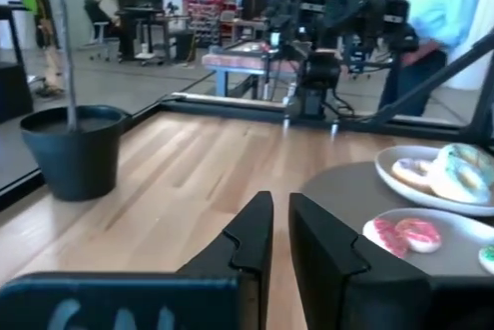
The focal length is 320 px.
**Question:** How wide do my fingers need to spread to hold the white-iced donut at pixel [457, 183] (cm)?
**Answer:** It measures about 7.5 cm.

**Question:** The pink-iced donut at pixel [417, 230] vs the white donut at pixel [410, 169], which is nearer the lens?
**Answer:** Closer: the pink-iced donut

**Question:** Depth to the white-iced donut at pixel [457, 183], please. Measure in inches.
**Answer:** Roughly 16.8 in from the viewpoint.

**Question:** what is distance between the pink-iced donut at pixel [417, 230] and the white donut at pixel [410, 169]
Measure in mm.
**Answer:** About 146 mm.

